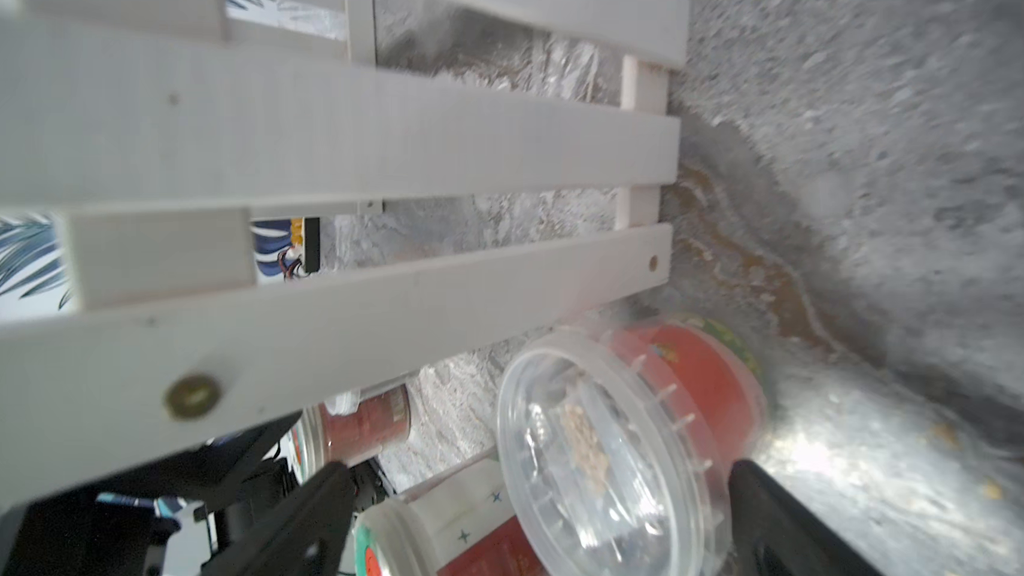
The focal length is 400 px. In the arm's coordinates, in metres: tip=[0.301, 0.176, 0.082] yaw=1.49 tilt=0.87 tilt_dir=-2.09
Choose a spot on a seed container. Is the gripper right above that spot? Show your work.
Seed container: pixel (608, 465)
Going straight down, the gripper lands at: (590, 457)
Error right in the picture ≈ 0.005 m
Error up in the picture ≈ 0.000 m
Picture right, in the arm's axes = (cos(yaw), sin(yaw)) = (cos(1.49), sin(1.49)) = (0.081, 0.997)
Picture up, in the arm's axes = (-sin(yaw), cos(yaw)) = (-0.997, 0.081)
Move = error right × picture right + error up × picture up = 0.005 × (0.081, 0.997) + 0.000 × (-0.997, 0.081) = (0.000, 0.005) m
Goal = tip + move = (0.301, 0.176) + (0.000, 0.005) = (0.301, 0.181) m
Distance to move = √(0.000² + 0.005²) = 0.005 m
Lined up (within 0.02 m)? 0.005 < 0.02, so yes
